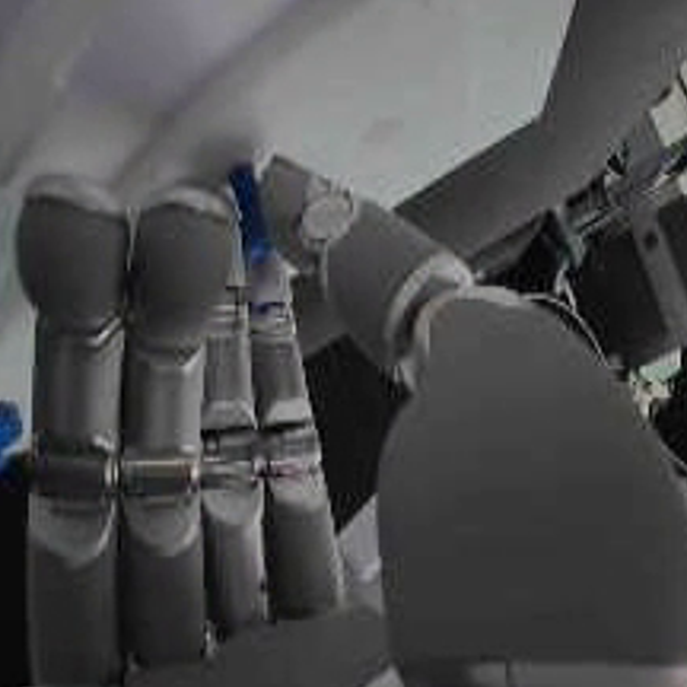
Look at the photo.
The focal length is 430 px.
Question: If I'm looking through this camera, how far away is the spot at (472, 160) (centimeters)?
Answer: 24.0 centimeters.

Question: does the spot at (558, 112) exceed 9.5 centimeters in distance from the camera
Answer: Yes.

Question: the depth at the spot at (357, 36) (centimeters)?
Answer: 9.6 centimeters.

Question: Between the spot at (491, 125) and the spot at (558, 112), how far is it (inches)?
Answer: 3.0 inches.

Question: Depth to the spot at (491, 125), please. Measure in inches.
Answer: 7.6 inches.

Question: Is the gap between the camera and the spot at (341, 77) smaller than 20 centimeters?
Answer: Yes.

